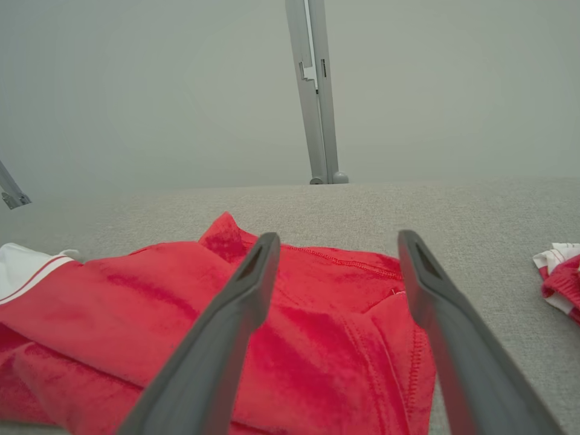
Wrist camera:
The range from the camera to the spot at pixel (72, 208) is 51.7 cm.
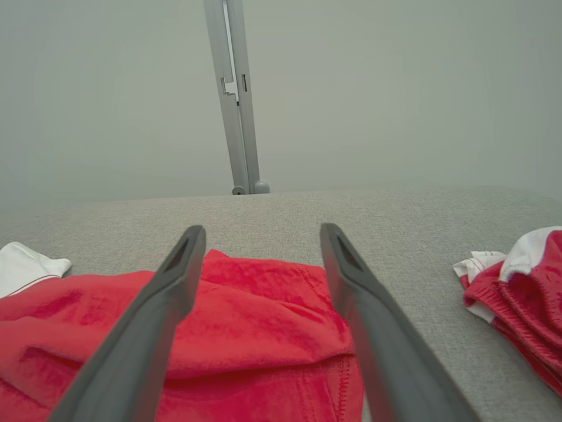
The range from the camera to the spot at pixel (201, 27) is 56.6 cm.
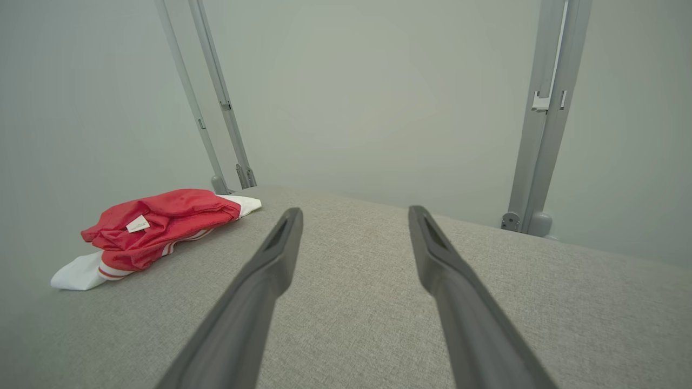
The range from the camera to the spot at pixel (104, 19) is 68.7 cm.
